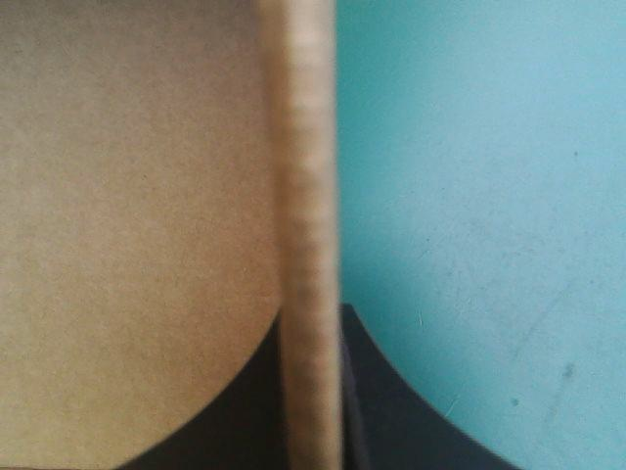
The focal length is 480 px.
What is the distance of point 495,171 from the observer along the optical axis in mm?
348

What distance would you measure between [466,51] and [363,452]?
1.209ft

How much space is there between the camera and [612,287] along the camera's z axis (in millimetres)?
311

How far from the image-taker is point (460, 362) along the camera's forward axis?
1.053 feet

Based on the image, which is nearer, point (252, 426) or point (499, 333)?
point (252, 426)

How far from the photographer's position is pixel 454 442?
0.219ft

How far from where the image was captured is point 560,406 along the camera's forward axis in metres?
0.301

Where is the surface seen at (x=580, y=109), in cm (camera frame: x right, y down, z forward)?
(19.0, -7.3, 34.5)

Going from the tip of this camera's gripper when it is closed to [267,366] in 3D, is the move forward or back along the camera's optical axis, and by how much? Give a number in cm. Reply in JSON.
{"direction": "back", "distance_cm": 3.3}

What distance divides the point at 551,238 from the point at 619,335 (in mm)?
71

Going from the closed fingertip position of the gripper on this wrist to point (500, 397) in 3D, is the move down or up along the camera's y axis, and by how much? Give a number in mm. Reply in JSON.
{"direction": "down", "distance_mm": 85}

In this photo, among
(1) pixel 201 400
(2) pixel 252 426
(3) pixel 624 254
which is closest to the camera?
(2) pixel 252 426

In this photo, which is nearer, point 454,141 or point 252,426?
point 252,426

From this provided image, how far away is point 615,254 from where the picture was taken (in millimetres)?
315

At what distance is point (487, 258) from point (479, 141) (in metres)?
0.087

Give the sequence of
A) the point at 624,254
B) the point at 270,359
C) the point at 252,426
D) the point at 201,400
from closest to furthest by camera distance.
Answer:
the point at 252,426
the point at 270,359
the point at 201,400
the point at 624,254

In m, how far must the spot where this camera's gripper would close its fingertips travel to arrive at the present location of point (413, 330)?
0.227

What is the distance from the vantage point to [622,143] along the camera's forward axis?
0.332 meters

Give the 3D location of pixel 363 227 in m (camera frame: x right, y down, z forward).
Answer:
(0.039, 0.011, 0.361)

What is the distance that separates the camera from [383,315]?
34.0 centimetres

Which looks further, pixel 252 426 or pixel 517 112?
pixel 517 112

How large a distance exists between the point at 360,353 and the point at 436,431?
26mm

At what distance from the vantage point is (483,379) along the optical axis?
1.034 ft

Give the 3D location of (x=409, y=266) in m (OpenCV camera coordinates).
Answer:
(0.070, 0.039, 0.345)

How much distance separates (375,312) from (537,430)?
12.1 cm

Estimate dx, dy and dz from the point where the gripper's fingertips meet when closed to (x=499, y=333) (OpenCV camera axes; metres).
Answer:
(0.122, 0.047, 0.197)

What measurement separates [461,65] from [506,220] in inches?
5.00
